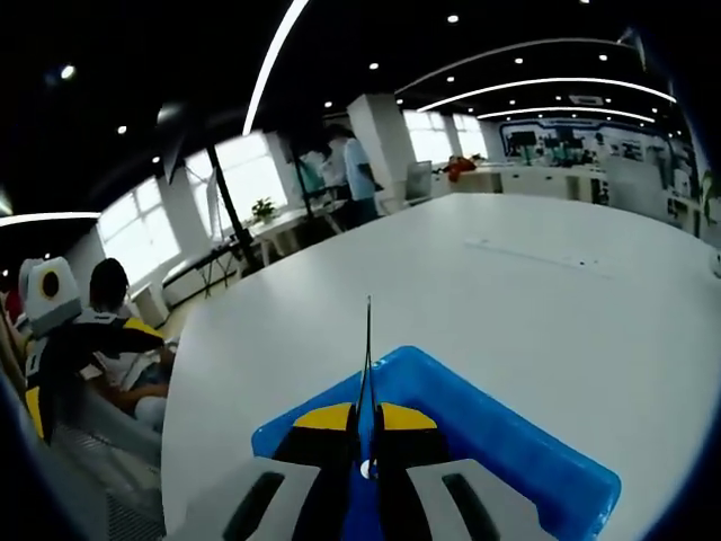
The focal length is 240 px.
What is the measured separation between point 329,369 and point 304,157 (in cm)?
184.1

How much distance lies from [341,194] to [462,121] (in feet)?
16.61

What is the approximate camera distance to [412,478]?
46 mm

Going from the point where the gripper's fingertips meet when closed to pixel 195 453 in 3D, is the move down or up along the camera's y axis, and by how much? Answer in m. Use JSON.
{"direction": "down", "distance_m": 0.099}

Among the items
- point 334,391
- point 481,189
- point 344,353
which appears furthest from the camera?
point 481,189

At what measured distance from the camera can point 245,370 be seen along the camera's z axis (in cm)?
25.7

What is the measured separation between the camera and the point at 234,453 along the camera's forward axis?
15.0 cm

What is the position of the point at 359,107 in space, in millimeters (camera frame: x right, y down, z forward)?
(-59, -2997, 3111)

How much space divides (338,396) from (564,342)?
0.21 meters

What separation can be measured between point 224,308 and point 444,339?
459 millimetres

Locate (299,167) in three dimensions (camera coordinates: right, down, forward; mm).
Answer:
(-479, -905, 1567)

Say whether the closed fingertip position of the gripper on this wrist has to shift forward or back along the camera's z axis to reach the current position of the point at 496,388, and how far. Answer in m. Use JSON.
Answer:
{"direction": "forward", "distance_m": 0.030}

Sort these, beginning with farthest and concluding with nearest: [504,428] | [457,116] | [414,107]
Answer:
[457,116] → [414,107] → [504,428]

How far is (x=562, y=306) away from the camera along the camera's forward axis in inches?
7.91

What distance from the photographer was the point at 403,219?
73.9 centimetres

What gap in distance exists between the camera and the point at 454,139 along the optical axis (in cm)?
484.1

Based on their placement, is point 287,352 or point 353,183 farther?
point 353,183

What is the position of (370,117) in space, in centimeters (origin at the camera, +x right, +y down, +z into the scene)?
(10.3, -270.9, 307.1)

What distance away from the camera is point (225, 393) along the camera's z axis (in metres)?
0.22

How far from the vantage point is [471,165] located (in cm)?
248.0

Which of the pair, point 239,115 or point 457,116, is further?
point 457,116

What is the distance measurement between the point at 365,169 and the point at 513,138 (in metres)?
3.87

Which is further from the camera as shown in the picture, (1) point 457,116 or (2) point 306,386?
(1) point 457,116

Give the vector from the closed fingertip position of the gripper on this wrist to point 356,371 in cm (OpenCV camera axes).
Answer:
(-1.1, 1.7, 9.3)

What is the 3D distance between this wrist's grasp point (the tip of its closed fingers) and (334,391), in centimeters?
2.5

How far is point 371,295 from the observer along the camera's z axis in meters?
0.35

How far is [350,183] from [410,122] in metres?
3.58
